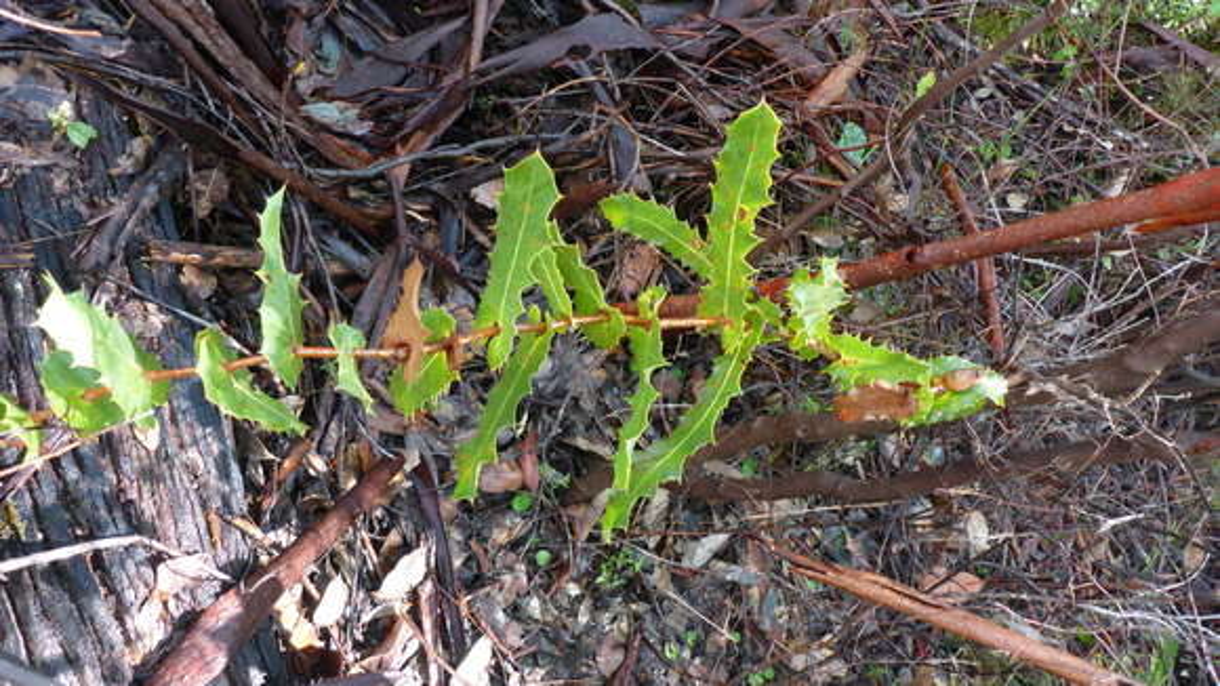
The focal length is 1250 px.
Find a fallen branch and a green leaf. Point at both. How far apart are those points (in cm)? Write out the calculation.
Fallen branch: pixel (949, 472), depth ≈ 74.7 cm
Green leaf: pixel (739, 215), depth ≈ 57.9 cm
Offset across the image ≈ 19.8 cm
Depth offset = 74.7 − 57.9 = 16.8 cm
Total distance = √(offset across the image² + depth offset²) = √(19.8² + 16.8²) = 26.0 cm
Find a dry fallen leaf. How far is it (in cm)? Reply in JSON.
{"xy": [407, 323], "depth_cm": 57.3}
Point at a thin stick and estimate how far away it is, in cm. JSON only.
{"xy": [979, 266], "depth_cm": 78.1}
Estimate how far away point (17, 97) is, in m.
0.665
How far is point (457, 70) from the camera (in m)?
0.766
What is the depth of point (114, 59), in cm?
68.8
